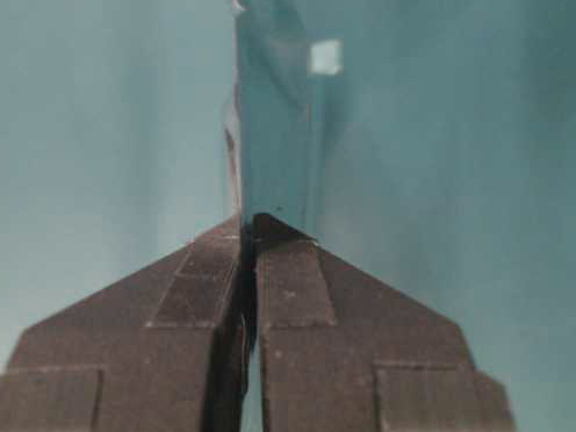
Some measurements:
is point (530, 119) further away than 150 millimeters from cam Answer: yep
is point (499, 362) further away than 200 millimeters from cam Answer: yep
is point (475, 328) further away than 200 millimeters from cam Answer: yep
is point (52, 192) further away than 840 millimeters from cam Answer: nope
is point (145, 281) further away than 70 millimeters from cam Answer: yep
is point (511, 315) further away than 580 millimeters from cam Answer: nope
